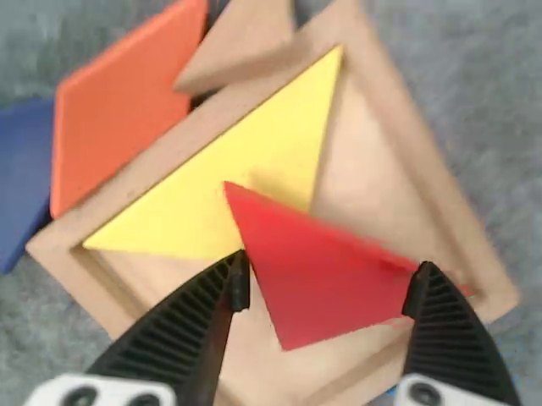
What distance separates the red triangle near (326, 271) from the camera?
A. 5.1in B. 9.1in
A. 5.1in
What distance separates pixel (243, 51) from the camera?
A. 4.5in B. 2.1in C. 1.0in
A. 4.5in
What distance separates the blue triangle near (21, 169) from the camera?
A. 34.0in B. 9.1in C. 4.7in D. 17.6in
C. 4.7in
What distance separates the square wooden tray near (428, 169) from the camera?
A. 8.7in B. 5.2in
B. 5.2in
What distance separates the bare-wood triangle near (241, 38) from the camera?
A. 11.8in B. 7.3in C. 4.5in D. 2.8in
C. 4.5in
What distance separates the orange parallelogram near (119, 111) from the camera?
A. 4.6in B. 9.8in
A. 4.6in
